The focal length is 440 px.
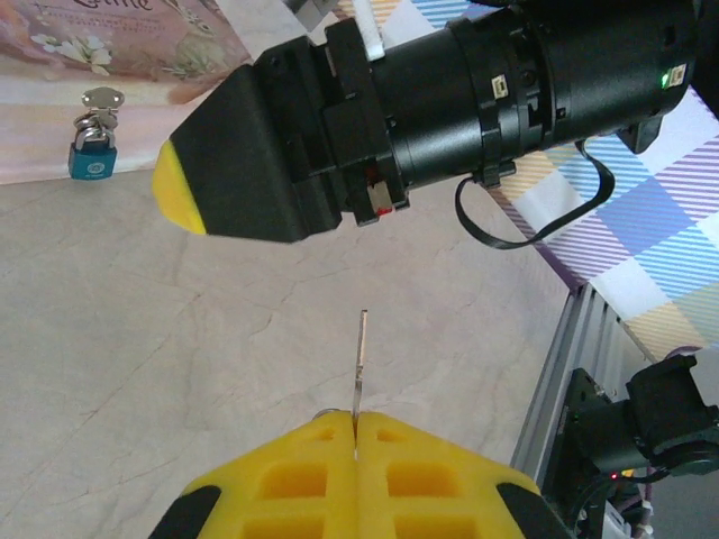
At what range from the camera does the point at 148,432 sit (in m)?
0.245

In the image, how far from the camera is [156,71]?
26.8cm

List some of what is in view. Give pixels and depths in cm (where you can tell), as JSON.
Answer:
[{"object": "thin key", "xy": [361, 359]}, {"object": "aluminium rail", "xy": [573, 359], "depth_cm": 55.3}]

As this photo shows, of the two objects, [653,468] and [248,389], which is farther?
[653,468]

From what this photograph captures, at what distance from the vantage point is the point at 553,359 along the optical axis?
527mm

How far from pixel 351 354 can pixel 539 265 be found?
1.297 feet

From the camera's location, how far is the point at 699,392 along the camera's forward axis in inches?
14.27

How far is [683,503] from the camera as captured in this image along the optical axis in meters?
0.532

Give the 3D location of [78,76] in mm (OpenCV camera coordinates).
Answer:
(-147, -104, 233)

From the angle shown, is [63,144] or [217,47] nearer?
[63,144]

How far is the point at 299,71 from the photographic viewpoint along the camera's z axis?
0.458 ft

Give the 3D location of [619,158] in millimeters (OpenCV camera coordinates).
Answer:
(377, -159, 618)

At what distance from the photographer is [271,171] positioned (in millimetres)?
145

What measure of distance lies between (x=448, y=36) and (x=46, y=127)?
0.224 m

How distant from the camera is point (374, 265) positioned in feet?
1.401

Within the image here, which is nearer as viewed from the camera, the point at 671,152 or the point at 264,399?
the point at 264,399

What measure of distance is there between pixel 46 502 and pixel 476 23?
277 millimetres

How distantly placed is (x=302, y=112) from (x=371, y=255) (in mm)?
290
